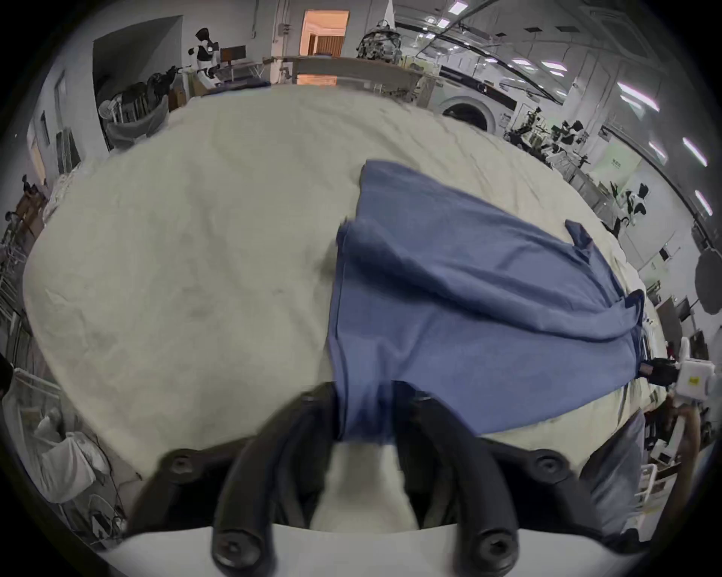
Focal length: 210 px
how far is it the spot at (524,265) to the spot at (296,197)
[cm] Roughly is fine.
27 centimeters
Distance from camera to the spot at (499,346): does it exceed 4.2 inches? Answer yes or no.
yes
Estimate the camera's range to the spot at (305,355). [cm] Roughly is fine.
14 centimeters
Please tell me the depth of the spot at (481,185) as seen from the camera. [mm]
306 millimeters
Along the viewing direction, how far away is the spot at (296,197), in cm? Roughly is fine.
19 centimeters
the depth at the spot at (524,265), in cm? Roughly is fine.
21 centimeters
